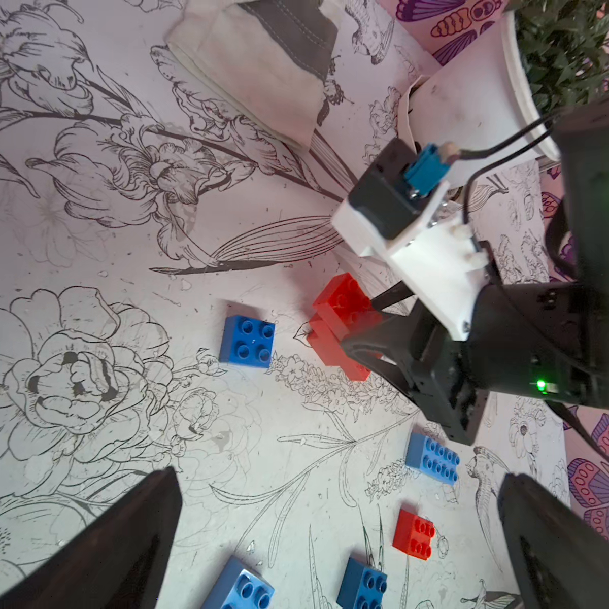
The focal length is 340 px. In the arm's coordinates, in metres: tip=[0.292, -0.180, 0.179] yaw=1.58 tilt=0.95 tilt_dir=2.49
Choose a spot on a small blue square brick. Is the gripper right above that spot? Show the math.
Small blue square brick: at (247, 335)
Going straight down, the gripper lands at: (170, 431)
Error right in the image ≈ 0.039 m
Error up in the image ≈ 0.059 m
Image right, in the arm's axes = (cos(yaw), sin(yaw)) = (cos(1.58), sin(1.58)) = (-0.009, 1.000)
Image up, in the arm's axes = (-sin(yaw), cos(yaw)) = (-1.000, -0.009)
Move = error right · image right + error up · image up = 0.039 · (-0.009, 1.000) + 0.059 · (-1.000, -0.009) = (-0.059, 0.038) m
Goal = tip + move = (0.292, -0.180) + (-0.059, 0.038) = (0.233, -0.142) m
Distance to move = √((-0.059)² + 0.038²) = 0.070 m
Lined up (within 0.02 m)? 0.070 ≥ 0.02, so no
